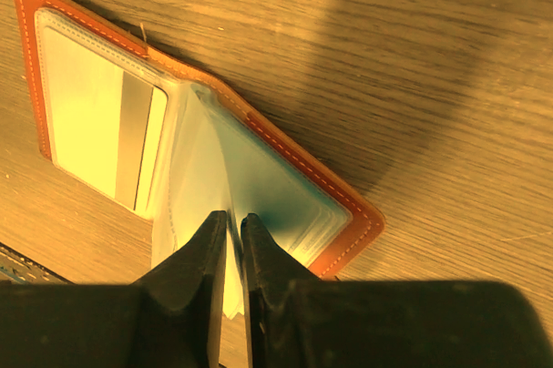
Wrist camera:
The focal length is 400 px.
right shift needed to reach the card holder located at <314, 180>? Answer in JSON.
{"answer": true}

